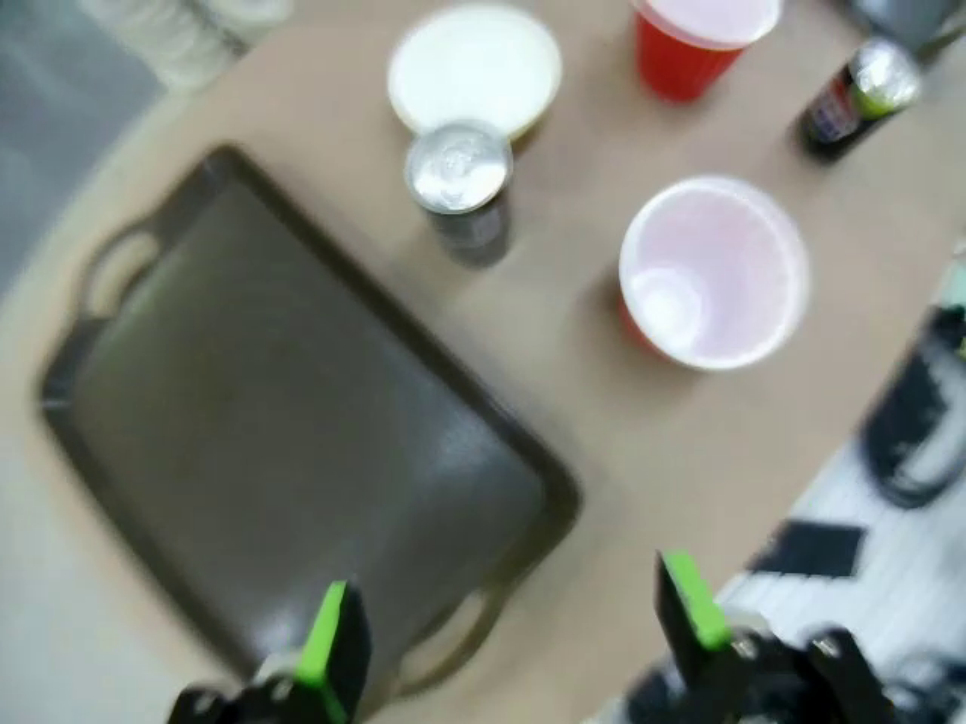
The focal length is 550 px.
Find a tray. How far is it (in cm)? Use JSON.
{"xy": [269, 429], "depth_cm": 36.8}
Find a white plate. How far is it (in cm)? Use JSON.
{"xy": [485, 64], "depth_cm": 33.0}
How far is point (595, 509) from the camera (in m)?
0.358
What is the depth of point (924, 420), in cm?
47.5
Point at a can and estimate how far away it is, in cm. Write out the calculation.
Position in the image: (458, 165)
Endpoints: (411, 190), (506, 195)
Span in pixels = sqrt((506 - 411)**2 + (195 - 190)**2) = 95 px
Actual span ~ 4.8 cm
Depth = focal length * actual span / span in pixels = 550 * 4.8 / 95 = 27.8 cm
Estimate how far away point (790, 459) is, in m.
0.354
